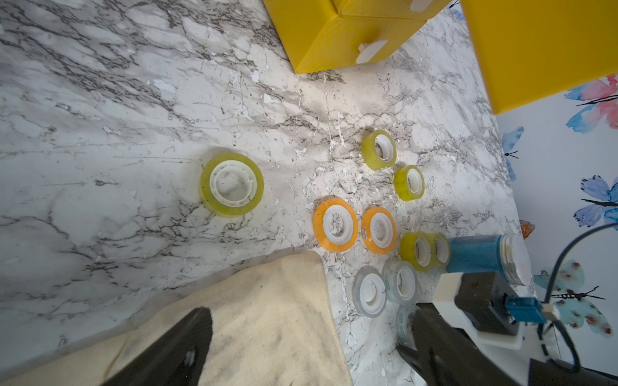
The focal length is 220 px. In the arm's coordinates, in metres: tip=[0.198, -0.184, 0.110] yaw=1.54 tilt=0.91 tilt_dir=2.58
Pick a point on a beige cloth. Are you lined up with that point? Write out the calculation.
Beige cloth: at (267, 317)
Going straight down, the gripper lands at: (249, 295)
Gap right in the picture ≈ 0.019 m
Gap up in the picture ≈ -0.017 m
Picture right, in the arm's axes = (cos(yaw), sin(yaw)) = (cos(1.54), sin(1.54)) = (0.031, 1.000)
Picture up, in the arm's axes = (-sin(yaw), cos(yaw)) = (-1.000, 0.031)
Move = gap right * picture right + gap up * picture up = 0.019 * (0.031, 1.000) + (-0.017) * (-1.000, 0.031) = (0.018, 0.018) m
New position = tip + move = (0.198, -0.184) + (0.018, 0.018) = (0.216, -0.166) m
Length of the move = sqrt(0.018^2 + 0.018^2) = 0.025 m
Lined up (within 0.02 m)? 0.025 >= 0.02, so no
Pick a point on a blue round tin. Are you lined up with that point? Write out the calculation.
Blue round tin: at (478, 250)
Going straight down, the gripper lands at: (249, 295)
Gap right in the picture ≈ 0.305 m
Gap up in the picture ≈ 0.038 m
Picture right, in the arm's axes = (cos(yaw), sin(yaw)) = (cos(1.54), sin(1.54)) = (0.031, 1.000)
Picture up, in the arm's axes = (-sin(yaw), cos(yaw)) = (-1.000, 0.031)
Move = gap right * picture right + gap up * picture up = 0.305 * (0.031, 1.000) + 0.038 * (-1.000, 0.031) = (-0.029, 0.306) m
New position = tip + move = (0.198, -0.184) + (-0.029, 0.306) = (0.169, 0.122) m
Length of the move = sqrt((-0.029)^2 + 0.306^2) = 0.307 m
Lined up (within 0.02 m)? 0.307 >= 0.02, so no
